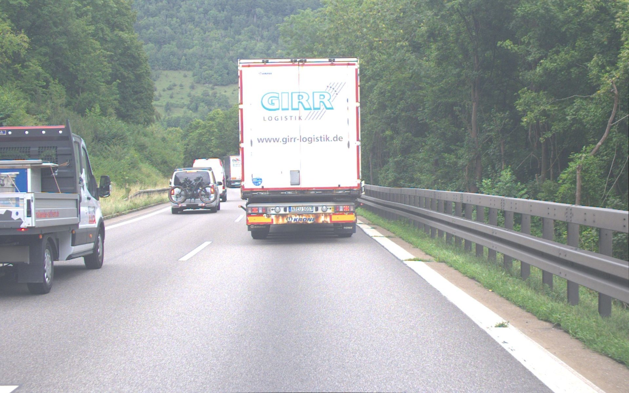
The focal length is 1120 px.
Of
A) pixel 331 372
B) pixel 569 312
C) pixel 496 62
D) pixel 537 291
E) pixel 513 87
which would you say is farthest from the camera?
pixel 513 87

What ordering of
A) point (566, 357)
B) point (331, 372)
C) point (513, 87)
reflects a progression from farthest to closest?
point (513, 87)
point (566, 357)
point (331, 372)

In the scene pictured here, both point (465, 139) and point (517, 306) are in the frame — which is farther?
point (465, 139)

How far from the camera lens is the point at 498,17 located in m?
37.1

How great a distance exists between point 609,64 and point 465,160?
1534 centimetres

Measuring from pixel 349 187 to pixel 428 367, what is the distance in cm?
1405

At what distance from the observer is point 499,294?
1429cm

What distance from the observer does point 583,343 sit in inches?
401

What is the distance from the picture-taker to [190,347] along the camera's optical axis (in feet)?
32.9

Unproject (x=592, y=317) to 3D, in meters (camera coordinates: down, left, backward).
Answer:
(1.30, -2.93, -11.72)

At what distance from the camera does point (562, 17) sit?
103ft

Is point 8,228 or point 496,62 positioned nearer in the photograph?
point 8,228

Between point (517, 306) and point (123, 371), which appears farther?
point (517, 306)

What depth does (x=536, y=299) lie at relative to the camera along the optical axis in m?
12.8

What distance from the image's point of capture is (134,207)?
4906 cm

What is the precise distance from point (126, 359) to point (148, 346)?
0.71 meters

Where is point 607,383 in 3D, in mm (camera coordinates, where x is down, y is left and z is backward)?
(1421, -2206, -8381)

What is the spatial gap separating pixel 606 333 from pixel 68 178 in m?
7.91

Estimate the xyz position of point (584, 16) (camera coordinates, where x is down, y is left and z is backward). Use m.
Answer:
(-4.87, -7.58, -31.31)

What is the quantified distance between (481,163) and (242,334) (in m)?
31.6

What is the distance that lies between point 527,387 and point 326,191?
15.1 metres

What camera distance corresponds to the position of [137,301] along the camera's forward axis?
13628 mm

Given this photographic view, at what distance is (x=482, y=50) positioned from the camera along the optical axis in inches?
1596
